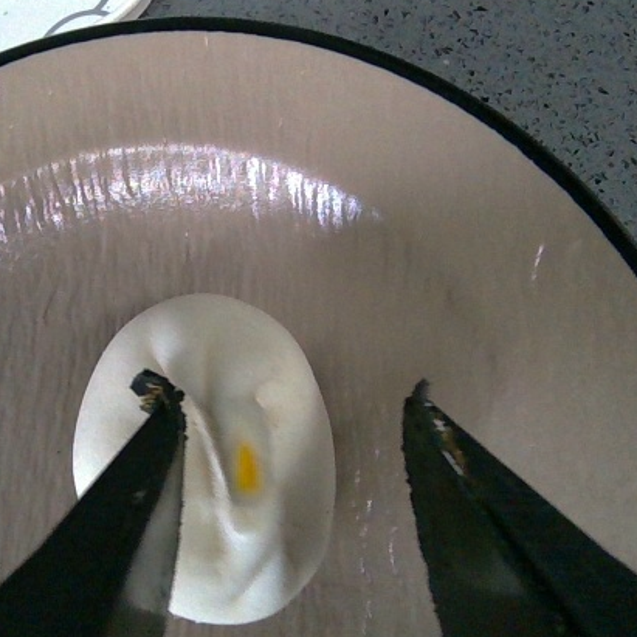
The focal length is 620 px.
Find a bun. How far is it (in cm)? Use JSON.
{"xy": [206, 471], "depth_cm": 10.7}
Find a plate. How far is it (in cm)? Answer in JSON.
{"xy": [481, 293], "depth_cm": 12.7}
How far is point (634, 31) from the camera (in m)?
0.187
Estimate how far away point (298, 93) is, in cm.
14.2
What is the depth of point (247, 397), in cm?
11.4
